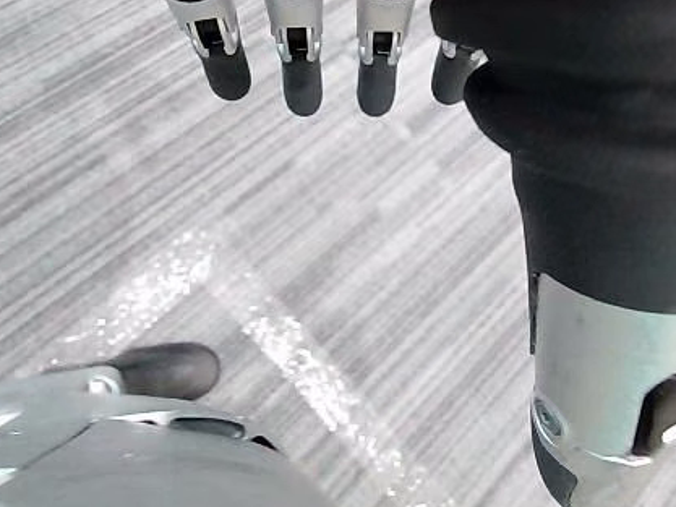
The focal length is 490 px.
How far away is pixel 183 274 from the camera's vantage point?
55.6 centimetres

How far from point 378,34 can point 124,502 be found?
190 millimetres

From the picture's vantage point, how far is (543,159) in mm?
63

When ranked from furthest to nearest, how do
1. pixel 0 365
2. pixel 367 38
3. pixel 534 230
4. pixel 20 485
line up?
pixel 0 365 → pixel 20 485 → pixel 367 38 → pixel 534 230

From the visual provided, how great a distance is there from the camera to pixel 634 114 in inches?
2.10

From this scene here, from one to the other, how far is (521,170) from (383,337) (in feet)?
1.823

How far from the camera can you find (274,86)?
0.608m

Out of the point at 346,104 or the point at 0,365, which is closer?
the point at 0,365

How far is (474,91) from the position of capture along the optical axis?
68mm

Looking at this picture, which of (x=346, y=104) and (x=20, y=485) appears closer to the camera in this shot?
(x=20, y=485)

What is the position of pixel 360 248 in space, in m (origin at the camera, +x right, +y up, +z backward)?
(0.029, 0.007, -0.618)

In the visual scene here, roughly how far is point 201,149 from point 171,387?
10.54 inches

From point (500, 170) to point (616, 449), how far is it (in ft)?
2.130

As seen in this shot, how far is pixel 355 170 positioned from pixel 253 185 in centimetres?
13.3

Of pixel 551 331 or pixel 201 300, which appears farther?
pixel 201 300

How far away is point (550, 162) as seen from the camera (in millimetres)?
62

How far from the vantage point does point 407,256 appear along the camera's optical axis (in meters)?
0.635

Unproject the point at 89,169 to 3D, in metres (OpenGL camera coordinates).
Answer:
(-0.270, 0.093, -0.540)

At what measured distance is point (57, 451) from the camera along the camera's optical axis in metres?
0.230

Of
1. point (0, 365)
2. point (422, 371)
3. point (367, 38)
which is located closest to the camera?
point (367, 38)

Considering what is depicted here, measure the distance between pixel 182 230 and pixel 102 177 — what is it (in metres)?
0.101

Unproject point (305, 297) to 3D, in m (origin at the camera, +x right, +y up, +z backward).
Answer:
(-0.039, -0.052, -0.592)

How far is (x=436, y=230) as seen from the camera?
0.652 meters
